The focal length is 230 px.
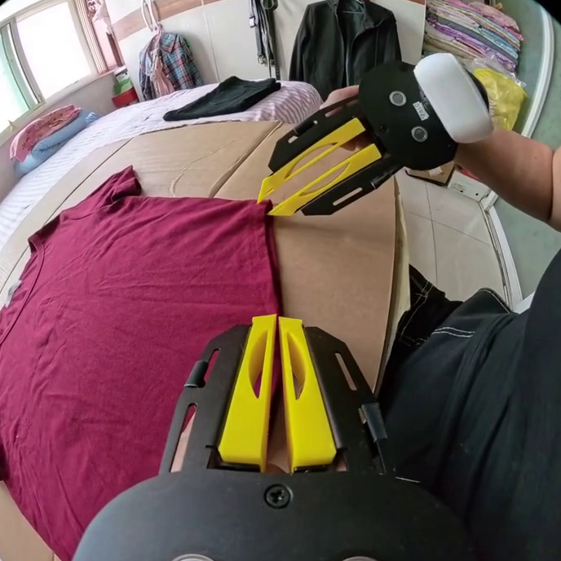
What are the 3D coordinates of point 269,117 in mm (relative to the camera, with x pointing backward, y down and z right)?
(-771, -630, -35)

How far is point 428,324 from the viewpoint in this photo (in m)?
0.314

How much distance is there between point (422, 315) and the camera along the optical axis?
1.062 feet

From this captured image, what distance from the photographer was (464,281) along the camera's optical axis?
1.172m

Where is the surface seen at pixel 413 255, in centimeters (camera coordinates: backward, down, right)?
(-129.7, -17.6, 81.5)

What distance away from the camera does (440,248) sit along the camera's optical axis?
1.335m

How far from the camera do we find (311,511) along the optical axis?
3.5 cm

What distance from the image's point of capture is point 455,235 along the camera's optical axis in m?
1.409

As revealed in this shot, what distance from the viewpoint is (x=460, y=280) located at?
1.180m

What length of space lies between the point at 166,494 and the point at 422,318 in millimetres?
383

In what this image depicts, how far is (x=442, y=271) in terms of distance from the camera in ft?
4.004

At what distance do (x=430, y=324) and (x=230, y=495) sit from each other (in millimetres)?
372

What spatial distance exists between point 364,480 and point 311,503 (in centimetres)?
1.6

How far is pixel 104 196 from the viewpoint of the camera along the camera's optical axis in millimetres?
472

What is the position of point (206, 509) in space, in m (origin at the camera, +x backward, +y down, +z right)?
(-0.034, 0.053, -0.017)
